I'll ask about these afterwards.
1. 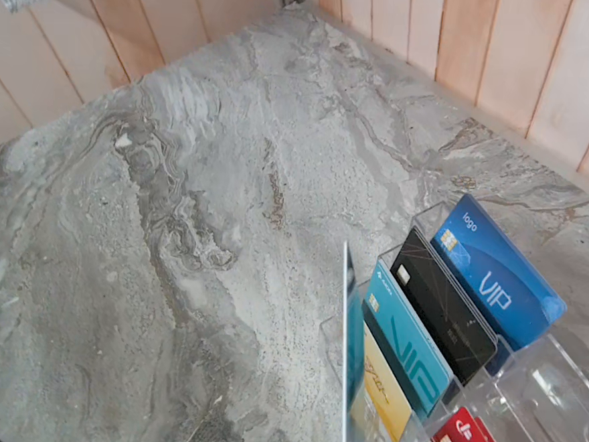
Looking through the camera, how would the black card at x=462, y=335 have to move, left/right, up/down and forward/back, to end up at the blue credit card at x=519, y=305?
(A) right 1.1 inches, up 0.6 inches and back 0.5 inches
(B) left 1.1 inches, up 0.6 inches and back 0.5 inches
(A) right 1.1 inches, up 0.6 inches and back 0.5 inches
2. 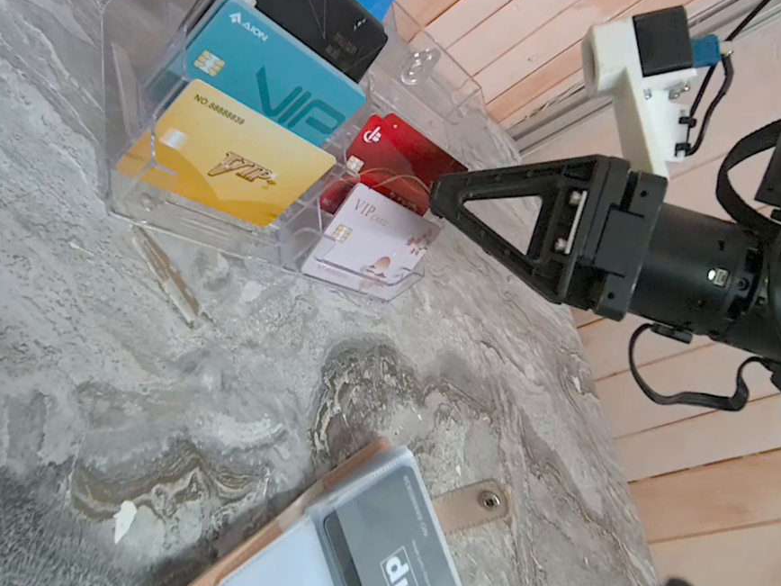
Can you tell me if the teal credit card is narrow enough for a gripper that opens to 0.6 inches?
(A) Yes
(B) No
(B) No
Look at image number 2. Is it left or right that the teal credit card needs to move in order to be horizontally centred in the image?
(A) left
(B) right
(B) right
